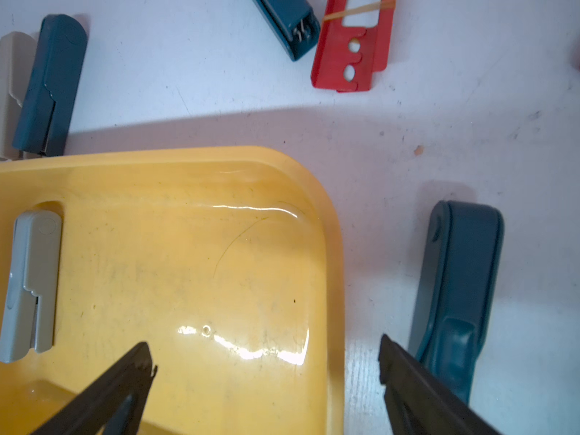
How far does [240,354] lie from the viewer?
0.647 ft

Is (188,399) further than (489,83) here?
Yes

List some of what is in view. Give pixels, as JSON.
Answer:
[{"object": "yellow plastic tray", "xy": [158, 156]}]

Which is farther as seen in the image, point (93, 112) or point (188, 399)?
point (93, 112)

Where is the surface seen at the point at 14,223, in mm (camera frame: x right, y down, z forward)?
(-288, 6, 231)

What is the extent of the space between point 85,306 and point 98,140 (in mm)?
165

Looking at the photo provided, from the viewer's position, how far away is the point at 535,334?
0.509ft

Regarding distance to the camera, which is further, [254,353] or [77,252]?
[77,252]

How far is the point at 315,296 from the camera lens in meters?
0.185

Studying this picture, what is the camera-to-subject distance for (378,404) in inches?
6.79

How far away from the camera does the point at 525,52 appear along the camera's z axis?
0.163 m

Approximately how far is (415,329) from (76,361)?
1.056ft

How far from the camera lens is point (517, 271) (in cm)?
15.9

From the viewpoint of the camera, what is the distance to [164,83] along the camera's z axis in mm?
228

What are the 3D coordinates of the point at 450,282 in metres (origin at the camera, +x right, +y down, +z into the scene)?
(0.085, 0.032, 0.138)

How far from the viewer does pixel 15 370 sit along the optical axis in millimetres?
242

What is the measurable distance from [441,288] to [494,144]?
95mm

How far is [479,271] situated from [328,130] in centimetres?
12.4
